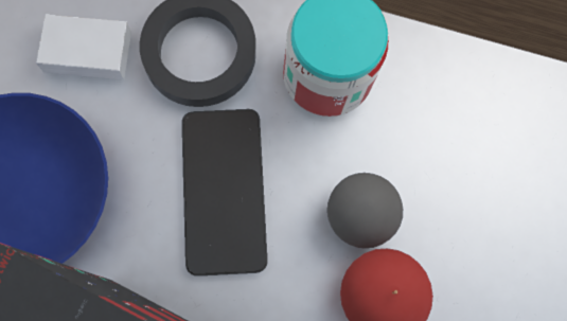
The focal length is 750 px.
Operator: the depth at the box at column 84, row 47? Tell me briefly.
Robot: It's 0.694m away.
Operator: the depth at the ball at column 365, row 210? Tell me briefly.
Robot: It's 0.632m away.
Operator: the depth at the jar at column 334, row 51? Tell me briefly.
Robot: It's 0.615m away.
